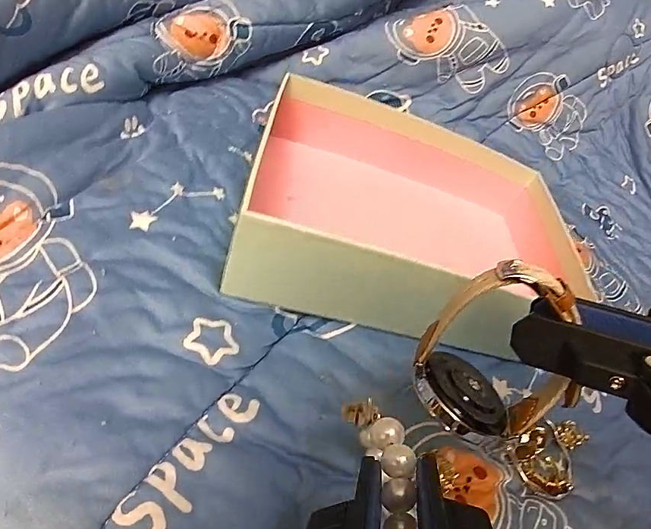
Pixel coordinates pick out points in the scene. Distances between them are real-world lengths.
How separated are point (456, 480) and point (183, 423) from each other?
0.118 m

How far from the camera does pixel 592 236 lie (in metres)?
0.399

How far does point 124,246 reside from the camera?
0.664 feet

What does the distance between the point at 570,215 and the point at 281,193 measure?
0.954ft

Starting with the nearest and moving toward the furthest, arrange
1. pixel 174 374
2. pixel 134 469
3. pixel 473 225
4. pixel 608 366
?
1. pixel 608 366
2. pixel 134 469
3. pixel 174 374
4. pixel 473 225

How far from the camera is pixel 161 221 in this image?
221 mm

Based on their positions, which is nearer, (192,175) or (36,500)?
(36,500)

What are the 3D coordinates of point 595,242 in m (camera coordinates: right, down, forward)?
(0.254, -0.030, 0.393)

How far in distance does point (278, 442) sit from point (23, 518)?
0.103m

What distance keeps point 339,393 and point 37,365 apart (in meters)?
0.127

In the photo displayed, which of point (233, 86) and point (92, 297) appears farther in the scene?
point (233, 86)

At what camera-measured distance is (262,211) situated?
261 millimetres

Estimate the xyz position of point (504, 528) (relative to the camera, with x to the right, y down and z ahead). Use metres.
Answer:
(0.076, 0.114, 0.168)

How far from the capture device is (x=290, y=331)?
212mm

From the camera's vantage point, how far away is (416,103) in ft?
1.334

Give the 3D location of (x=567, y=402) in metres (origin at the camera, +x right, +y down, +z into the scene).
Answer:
(0.088, 0.049, 0.149)

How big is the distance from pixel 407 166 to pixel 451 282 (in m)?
0.151

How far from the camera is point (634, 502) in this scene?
201mm

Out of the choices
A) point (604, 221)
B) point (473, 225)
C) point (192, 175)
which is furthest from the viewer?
point (604, 221)

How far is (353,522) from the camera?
84mm

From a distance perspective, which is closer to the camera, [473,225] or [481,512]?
[481,512]

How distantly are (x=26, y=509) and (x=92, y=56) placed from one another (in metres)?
0.244

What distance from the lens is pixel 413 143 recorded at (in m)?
0.317
